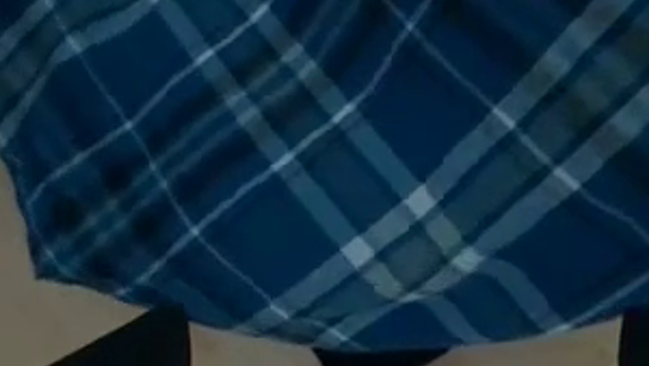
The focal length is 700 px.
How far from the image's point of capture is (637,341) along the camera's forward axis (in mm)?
99

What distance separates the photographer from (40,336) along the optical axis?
0.306 metres

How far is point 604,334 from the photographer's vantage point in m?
0.220

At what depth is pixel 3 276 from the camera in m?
0.312

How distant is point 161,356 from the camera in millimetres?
91

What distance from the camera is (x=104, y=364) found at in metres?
0.081

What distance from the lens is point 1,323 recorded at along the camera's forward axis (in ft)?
1.028
